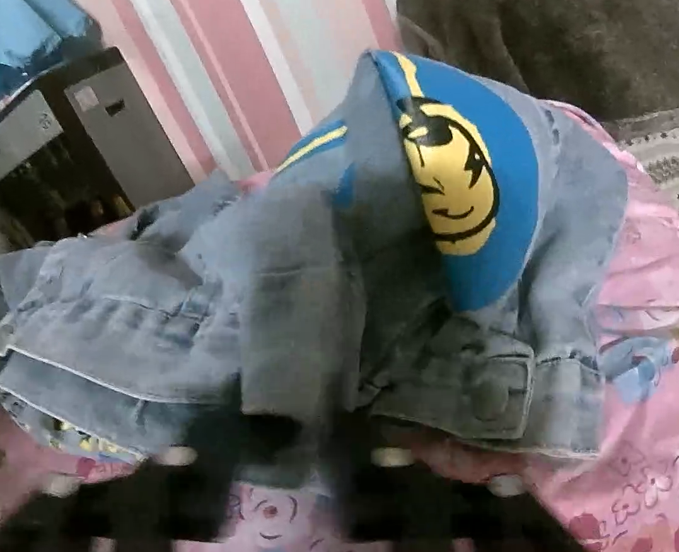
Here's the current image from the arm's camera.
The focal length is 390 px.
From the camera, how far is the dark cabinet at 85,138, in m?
0.602 m
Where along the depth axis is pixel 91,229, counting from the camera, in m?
0.762 m
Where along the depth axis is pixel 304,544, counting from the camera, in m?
0.135 m
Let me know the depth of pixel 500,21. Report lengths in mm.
297 mm
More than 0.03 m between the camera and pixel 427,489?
Yes
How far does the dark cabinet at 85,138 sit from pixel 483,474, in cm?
80.0 cm
